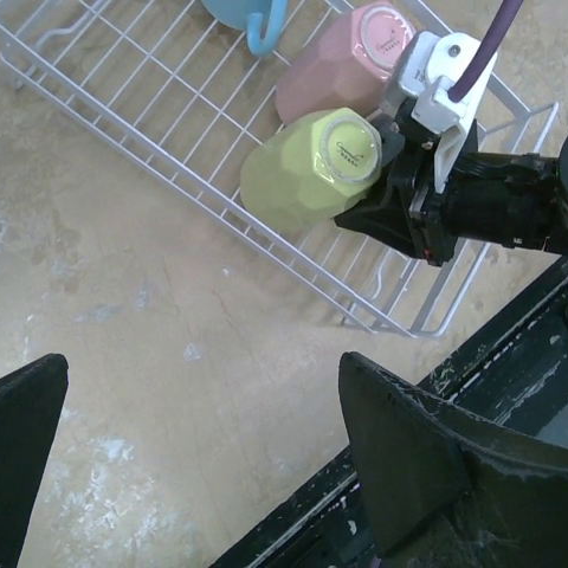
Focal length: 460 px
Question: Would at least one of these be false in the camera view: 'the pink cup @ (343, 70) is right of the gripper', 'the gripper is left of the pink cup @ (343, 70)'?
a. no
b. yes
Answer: a.

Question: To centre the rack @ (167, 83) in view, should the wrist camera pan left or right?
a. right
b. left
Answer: b.

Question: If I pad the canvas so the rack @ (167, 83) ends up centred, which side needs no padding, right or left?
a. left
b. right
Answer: b.

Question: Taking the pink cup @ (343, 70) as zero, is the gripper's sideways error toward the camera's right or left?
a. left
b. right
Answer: a.

